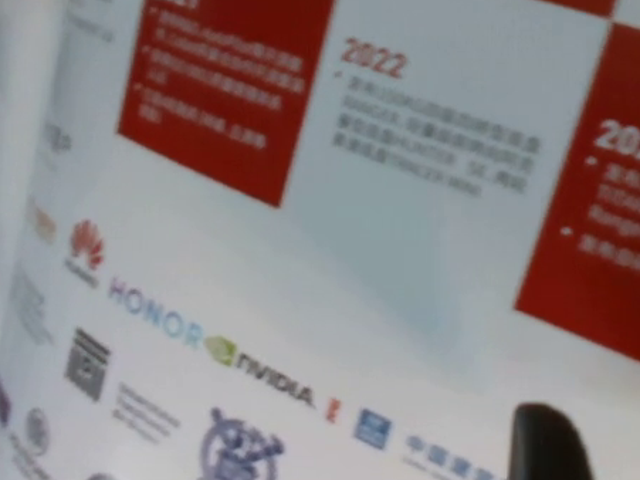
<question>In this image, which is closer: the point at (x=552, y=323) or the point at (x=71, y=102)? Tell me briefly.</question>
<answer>The point at (x=552, y=323).</answer>
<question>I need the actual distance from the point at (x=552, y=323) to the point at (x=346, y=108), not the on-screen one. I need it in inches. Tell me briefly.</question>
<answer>~2.0in</answer>
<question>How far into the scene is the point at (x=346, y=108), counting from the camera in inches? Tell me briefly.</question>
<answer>5.8in.</answer>
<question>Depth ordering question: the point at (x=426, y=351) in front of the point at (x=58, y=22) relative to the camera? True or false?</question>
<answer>True</answer>
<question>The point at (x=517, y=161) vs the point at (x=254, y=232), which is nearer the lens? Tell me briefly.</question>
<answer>The point at (x=517, y=161) is closer.</answer>
